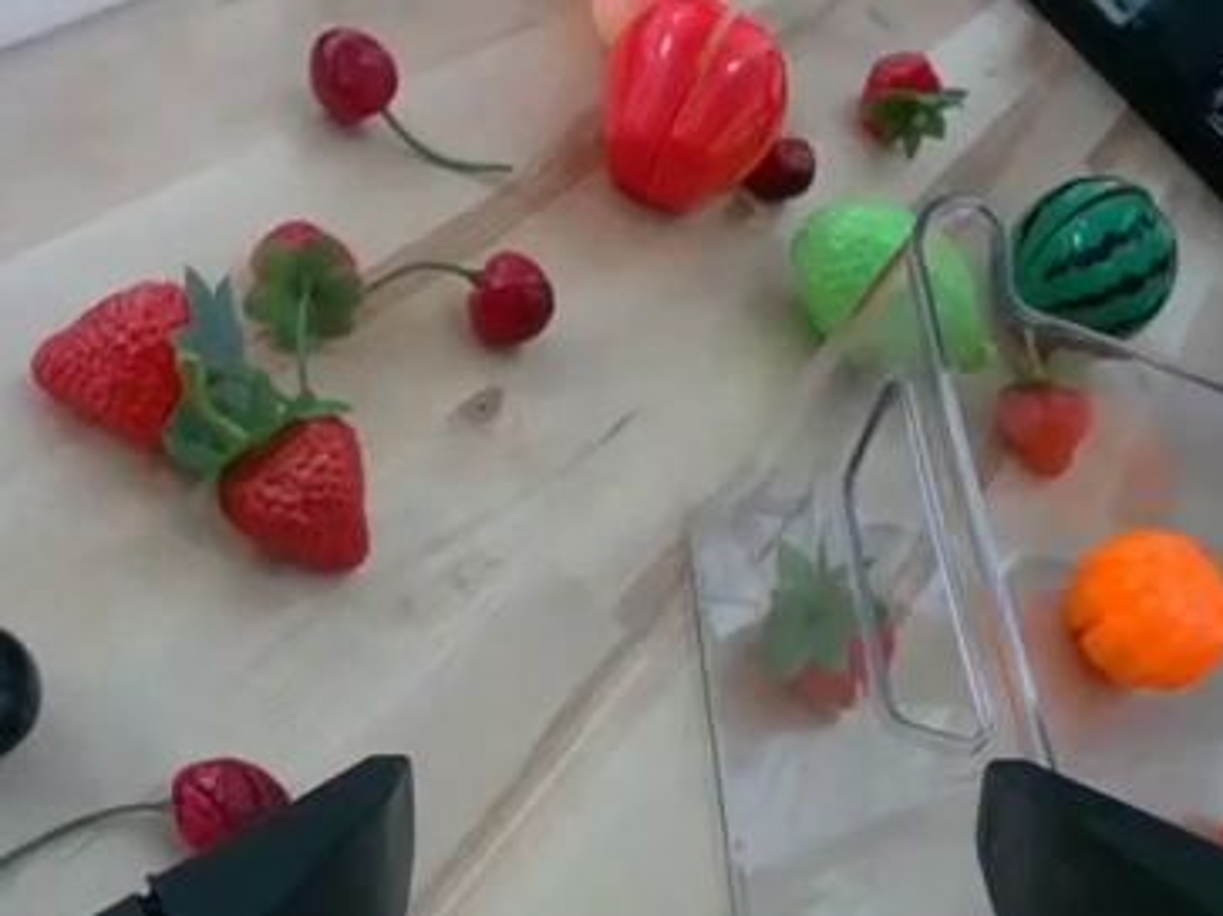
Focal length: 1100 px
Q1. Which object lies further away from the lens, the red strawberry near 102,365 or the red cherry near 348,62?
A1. For the red strawberry near 102,365 versus the red cherry near 348,62, the deeper object is the red cherry.

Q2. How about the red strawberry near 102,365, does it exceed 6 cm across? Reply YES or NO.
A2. NO.

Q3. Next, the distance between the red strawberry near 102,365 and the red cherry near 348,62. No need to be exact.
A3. The estimated distance from the red cherry near 348,62 to the red strawberry near 102,365 is 13 cm.

